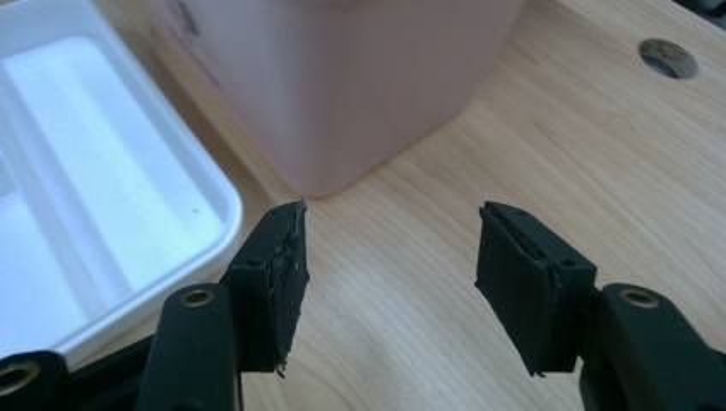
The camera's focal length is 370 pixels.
Operator: How far is the spot at pixel x=57, y=77 from me, looking through this camera? Answer in a sentence.
Robot: The distance from the camera to the spot at pixel x=57, y=77 is 23.7cm.
Operator: What depth does the camera see the spot at pixel x=439, y=100 at? Answer in a sentence.
Robot: The distance between the lens and the spot at pixel x=439, y=100 is 21.3cm.
Operator: Distance from the spot at pixel x=57, y=77 to the spot at pixel x=237, y=38? Answer in a sentence.
Robot: The straight-line distance between the spot at pixel x=237, y=38 and the spot at pixel x=57, y=77 is 16.4cm.
Operator: Depth reading at the spot at pixel x=517, y=182? Answer in a sentence.
Robot: The spot at pixel x=517, y=182 has a depth from the camera of 23.3cm.
Operator: Tell me how much more distant the spot at pixel x=134, y=100 is than the spot at pixel x=237, y=38. Answer in a sentence.
Robot: From the camera, the spot at pixel x=134, y=100 is more distant than the spot at pixel x=237, y=38 by 7.7cm.
Operator: Depth reading at the spot at pixel x=384, y=360? Answer in a sentence.
Robot: From the viewpoint of this photo, the spot at pixel x=384, y=360 is 17.7cm away.
Operator: Estimate the true distance between the spot at pixel x=134, y=100 and the spot at pixel x=517, y=182. Answer in a sentence.
Robot: Measured in 3D, the distance from the spot at pixel x=134, y=100 to the spot at pixel x=517, y=182 is 24.8cm.
